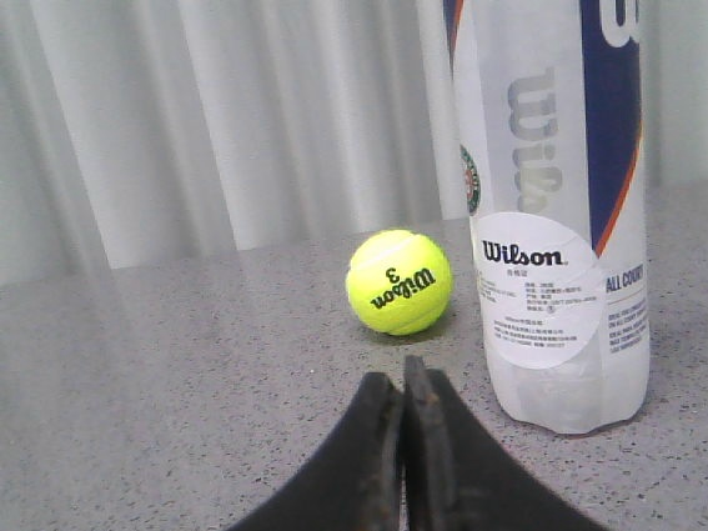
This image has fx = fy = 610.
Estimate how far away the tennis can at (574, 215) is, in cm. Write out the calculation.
Real size ≈ 6.9 cm
Edge pixels: (471, 218), (645, 213)
Apparent size = √((645 - 471)² + (218 - 213)²) = 174 px
Depth = focal length · real size / apparent size = 610 · 6.9 / 174 = 24.2 cm
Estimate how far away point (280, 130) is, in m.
0.66
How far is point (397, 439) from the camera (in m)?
0.10
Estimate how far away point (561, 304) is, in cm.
25.0
